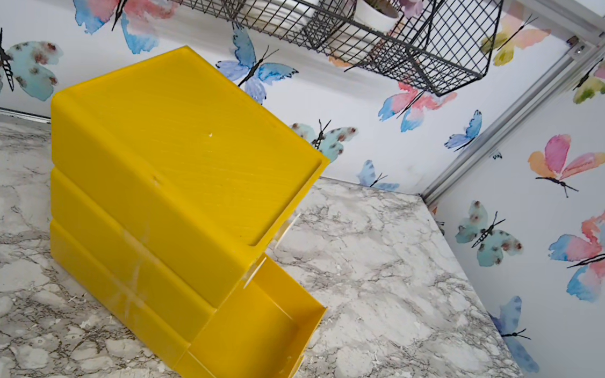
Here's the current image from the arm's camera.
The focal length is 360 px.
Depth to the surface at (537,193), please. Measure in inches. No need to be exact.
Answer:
The depth is 34 in.
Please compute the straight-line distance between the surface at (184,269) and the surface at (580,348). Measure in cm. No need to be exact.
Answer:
Straight line: 77 cm.
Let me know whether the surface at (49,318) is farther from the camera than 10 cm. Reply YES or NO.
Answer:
YES
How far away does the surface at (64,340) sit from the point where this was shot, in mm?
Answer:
I'd say 340 mm.
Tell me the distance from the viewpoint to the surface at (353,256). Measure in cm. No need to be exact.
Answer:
The camera is 70 cm from the surface at (353,256).
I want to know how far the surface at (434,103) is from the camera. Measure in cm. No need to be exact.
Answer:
The camera is 83 cm from the surface at (434,103).
